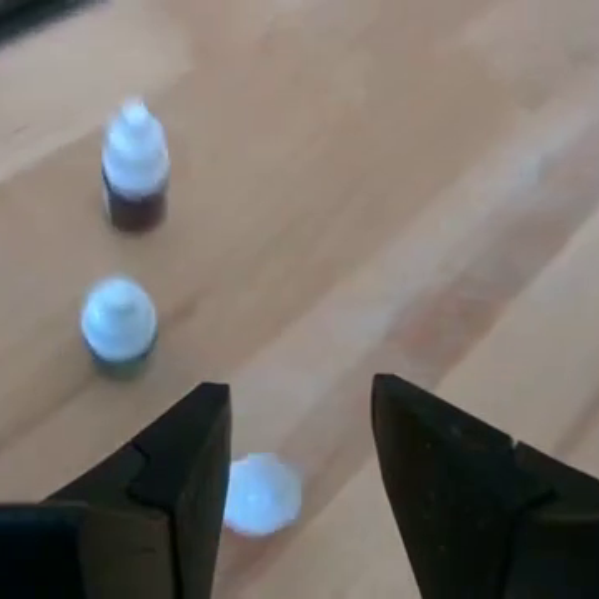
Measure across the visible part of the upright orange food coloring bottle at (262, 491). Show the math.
True size ≈ 2.2 cm
Edges: (262, 453), (262, 536)
Apparent size = 536 - 453 = 83 px
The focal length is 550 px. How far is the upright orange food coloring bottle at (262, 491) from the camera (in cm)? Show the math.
Depth = focal length × true size / apparent size = 550 × 2.2 / 83 = 14.6 cm
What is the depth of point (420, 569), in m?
0.09
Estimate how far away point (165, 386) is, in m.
0.15
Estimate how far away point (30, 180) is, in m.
0.17
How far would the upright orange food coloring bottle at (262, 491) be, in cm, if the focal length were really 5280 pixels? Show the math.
Depth = focal length × true size / apparent size = 5280 × 2.2 / 83 = 140.0 cm
